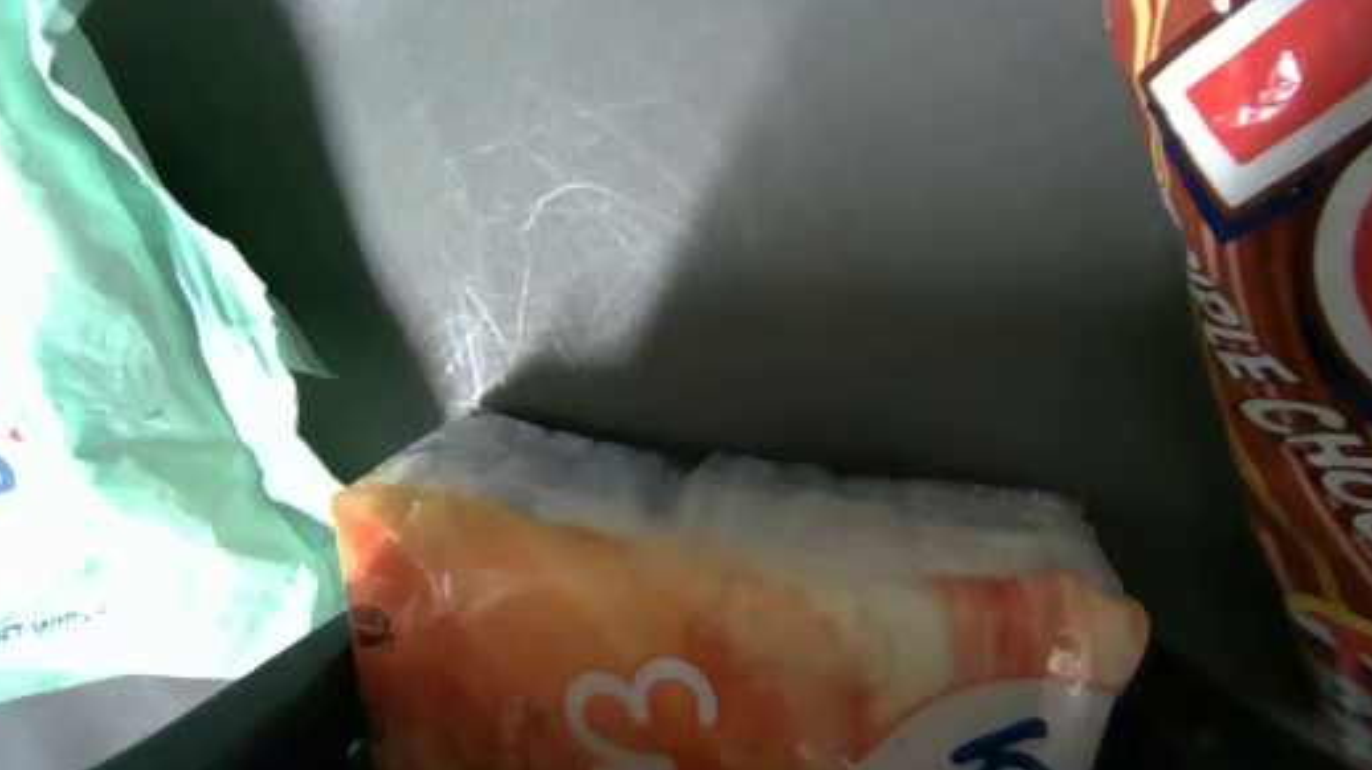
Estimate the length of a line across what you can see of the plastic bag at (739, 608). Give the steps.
Real size ≈ 6.3 cm
Edges: (353, 608), (1137, 608)
Size in pixels = 1137 - 353 = 784 px
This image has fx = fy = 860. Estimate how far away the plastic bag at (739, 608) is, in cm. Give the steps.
Distance from the camera = focal length * real size / size in pixels = 860 * 6.3 / 784 = 6.9 cm
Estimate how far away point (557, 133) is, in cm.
8.3
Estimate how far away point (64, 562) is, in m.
0.092
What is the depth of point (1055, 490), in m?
0.082
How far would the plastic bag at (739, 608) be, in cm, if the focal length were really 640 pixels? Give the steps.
Distance from the camera = focal length * real size / size in pixels = 640 * 6.3 / 784 = 5.1 cm
